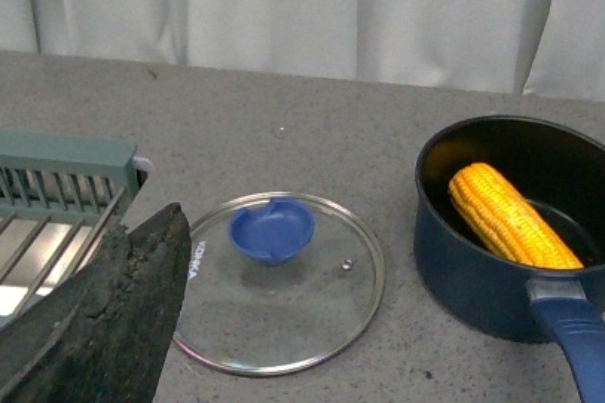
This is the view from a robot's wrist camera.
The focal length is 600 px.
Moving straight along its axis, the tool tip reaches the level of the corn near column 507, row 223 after 26.1 centimetres.
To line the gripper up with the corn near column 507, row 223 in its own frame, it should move 8.7 centimetres right and 21.9 centimetres down.
